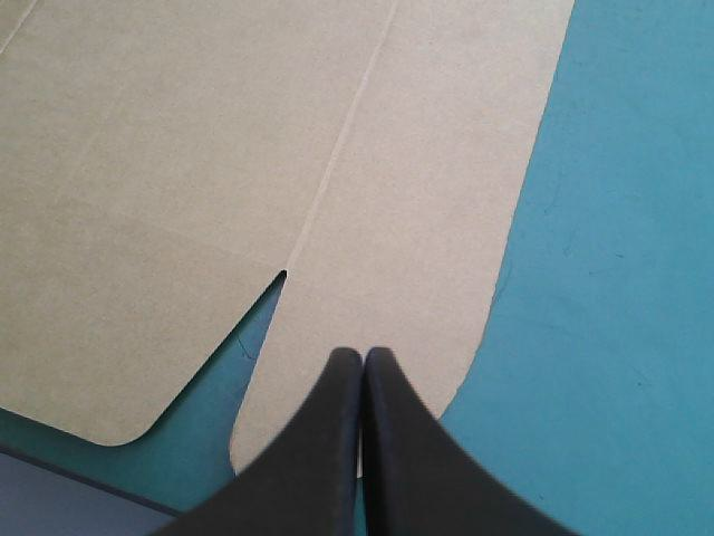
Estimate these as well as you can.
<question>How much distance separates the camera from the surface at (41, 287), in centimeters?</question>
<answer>26.4 cm.</answer>
